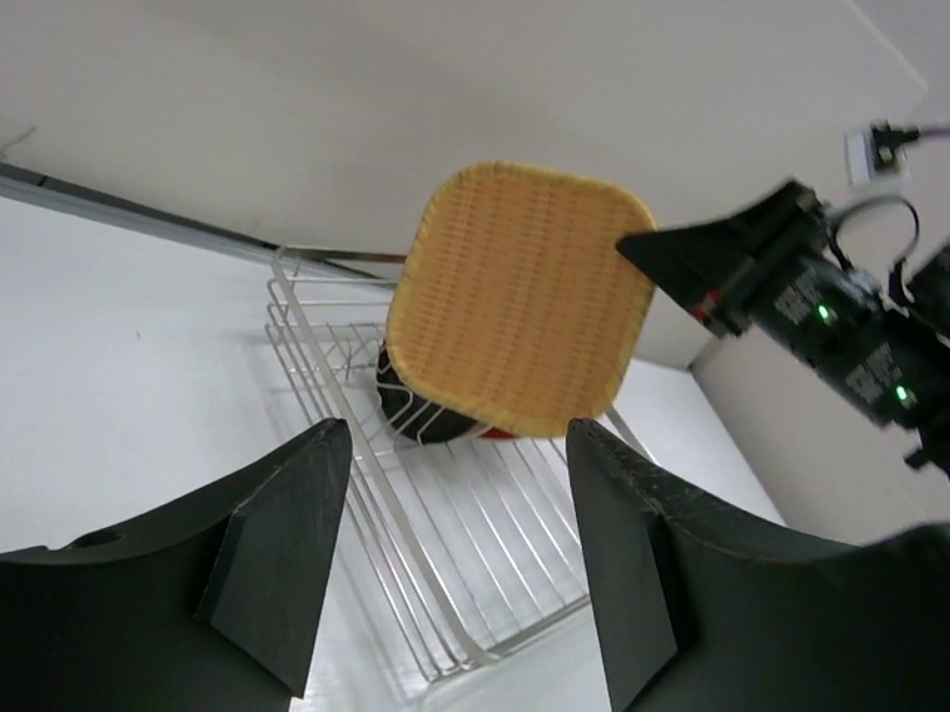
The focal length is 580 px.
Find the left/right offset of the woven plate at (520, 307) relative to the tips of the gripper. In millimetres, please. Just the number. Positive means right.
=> +38
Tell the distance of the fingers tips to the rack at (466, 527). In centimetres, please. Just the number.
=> 43.1
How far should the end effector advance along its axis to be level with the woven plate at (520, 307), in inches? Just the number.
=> 9.3
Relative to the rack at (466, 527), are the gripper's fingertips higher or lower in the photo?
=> higher
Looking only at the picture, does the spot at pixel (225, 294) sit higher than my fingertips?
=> yes
